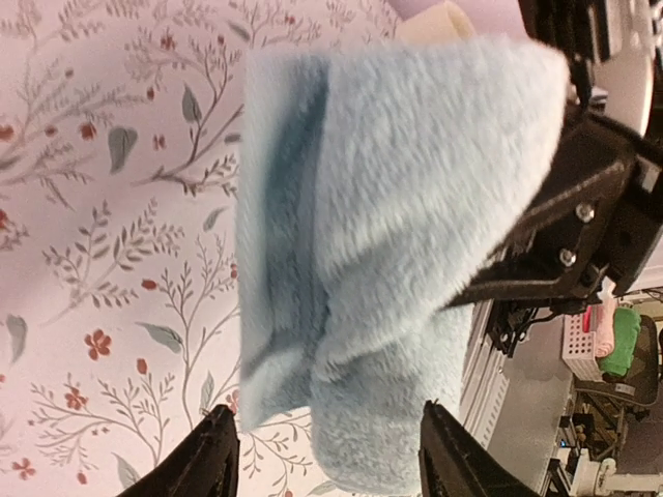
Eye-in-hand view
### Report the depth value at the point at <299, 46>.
30.6 centimetres

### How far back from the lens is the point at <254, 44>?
27.0 centimetres

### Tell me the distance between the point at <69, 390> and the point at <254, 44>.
29.5 centimetres

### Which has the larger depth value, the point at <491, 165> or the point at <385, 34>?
the point at <385, 34>

